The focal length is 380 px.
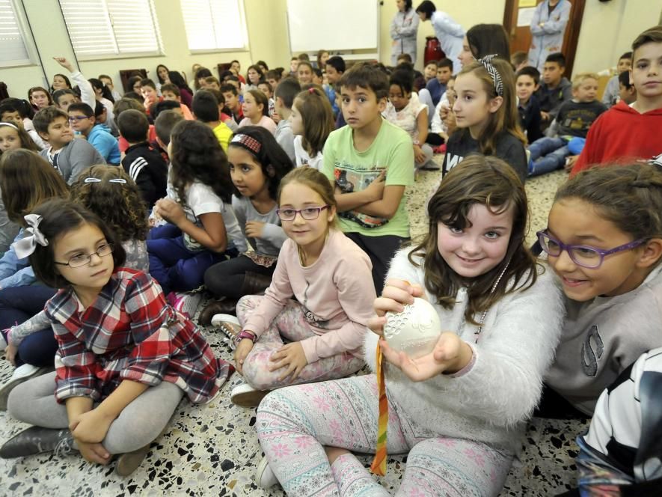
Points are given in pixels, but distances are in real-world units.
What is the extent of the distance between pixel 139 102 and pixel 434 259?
12.6 ft

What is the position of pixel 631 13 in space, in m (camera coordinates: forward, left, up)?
(5.79, -4.50, 3.53)

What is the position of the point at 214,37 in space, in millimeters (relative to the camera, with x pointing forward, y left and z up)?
(8696, 2724, 4921)

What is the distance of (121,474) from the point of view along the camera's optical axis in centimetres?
115

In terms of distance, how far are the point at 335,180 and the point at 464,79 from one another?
763 mm

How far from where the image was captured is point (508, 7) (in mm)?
6957

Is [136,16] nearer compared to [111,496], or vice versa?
[111,496]

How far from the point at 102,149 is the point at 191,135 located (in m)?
1.84

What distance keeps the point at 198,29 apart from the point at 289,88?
6652 mm

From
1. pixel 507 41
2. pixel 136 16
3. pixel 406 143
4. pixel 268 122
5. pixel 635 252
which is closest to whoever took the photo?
pixel 635 252

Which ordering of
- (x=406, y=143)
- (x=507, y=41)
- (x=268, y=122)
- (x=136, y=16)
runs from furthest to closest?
1. (x=136, y=16)
2. (x=268, y=122)
3. (x=507, y=41)
4. (x=406, y=143)

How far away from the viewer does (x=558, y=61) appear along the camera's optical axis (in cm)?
408

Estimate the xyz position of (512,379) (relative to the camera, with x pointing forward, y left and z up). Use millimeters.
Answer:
(770, -365, -264)

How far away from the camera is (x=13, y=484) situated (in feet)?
3.81

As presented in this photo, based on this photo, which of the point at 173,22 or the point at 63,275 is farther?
the point at 173,22

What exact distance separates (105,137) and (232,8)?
7.40 metres

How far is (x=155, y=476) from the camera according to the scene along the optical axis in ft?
3.82

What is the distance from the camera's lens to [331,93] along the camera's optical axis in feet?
15.8

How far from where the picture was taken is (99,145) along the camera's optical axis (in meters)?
3.17

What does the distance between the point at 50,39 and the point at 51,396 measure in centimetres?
725

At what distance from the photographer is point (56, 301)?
3.90 feet

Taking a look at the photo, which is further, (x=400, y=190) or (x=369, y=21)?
(x=369, y=21)

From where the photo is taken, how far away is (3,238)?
2048mm
